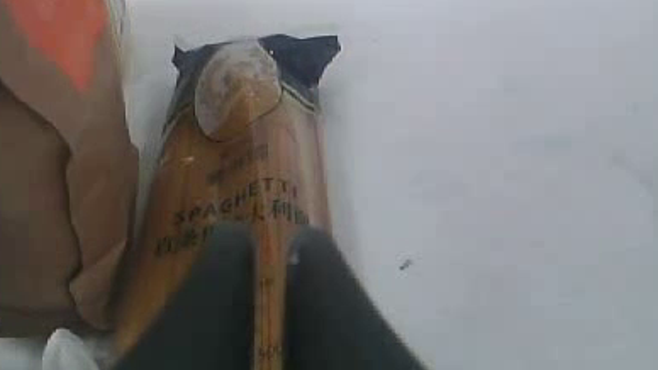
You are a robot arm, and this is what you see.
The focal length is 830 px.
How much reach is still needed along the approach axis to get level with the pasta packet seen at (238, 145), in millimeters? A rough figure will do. 239
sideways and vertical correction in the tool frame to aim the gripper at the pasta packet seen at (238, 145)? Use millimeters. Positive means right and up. -12, -93
